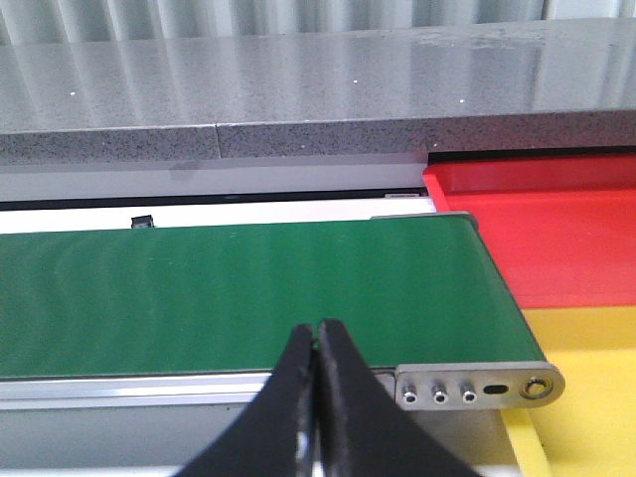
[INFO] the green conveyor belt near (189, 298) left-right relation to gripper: Left
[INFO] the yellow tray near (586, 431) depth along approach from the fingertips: 12.2 cm
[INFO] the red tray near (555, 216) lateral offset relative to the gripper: 23.2 cm right
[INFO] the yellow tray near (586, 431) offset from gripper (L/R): 14.9 cm right
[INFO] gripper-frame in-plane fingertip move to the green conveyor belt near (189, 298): 8.1 cm left and 7.5 cm down
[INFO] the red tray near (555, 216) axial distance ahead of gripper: 36.6 cm
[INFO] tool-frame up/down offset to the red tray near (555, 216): 9.1 cm down
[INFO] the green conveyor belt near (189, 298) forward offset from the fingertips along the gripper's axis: 16.6 cm
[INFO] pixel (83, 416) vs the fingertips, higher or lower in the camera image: Lower
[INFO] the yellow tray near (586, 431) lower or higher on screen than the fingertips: Lower
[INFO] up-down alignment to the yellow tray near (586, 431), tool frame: 13.4 cm down
